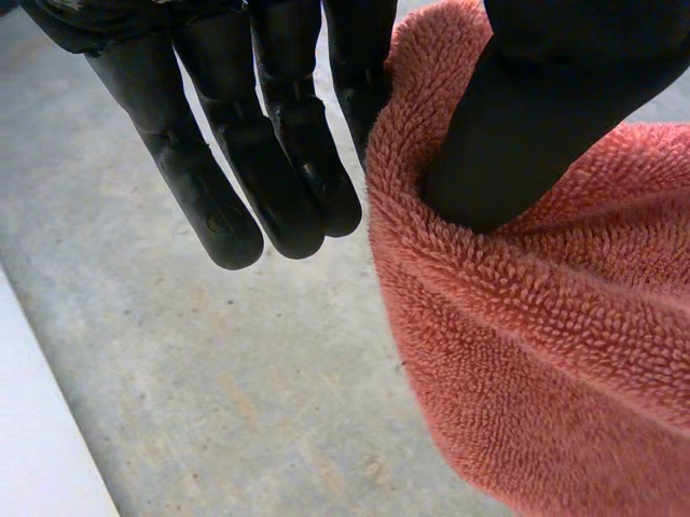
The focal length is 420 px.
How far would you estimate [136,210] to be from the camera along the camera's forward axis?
0.799 metres

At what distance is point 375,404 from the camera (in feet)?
1.991

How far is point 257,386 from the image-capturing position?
640 mm

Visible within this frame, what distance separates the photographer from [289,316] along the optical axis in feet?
2.211

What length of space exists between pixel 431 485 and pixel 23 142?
1.055m

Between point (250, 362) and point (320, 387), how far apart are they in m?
0.118

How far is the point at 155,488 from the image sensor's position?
607 millimetres

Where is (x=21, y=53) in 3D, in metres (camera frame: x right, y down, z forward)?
(-0.796, -0.512, 1.029)

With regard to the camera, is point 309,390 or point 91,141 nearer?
point 309,390

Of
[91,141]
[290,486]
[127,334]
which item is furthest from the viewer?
[91,141]

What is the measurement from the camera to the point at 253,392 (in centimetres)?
63.7

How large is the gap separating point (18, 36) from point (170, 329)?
36.52 inches

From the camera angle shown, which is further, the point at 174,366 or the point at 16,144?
the point at 16,144

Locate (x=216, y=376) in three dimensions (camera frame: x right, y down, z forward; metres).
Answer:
(-0.201, 0.178, 0.654)

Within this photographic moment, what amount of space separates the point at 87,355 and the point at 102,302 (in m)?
0.094

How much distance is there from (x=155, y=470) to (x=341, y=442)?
0.913ft

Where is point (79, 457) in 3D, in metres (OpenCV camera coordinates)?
(-0.396, 0.290, 0.622)

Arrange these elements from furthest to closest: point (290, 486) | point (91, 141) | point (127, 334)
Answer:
point (91, 141)
point (127, 334)
point (290, 486)

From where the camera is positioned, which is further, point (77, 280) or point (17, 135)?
point (17, 135)

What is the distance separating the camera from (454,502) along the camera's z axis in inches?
21.61

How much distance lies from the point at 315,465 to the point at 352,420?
7.9cm

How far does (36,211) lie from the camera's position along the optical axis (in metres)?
0.838

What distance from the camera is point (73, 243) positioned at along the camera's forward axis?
79.3cm
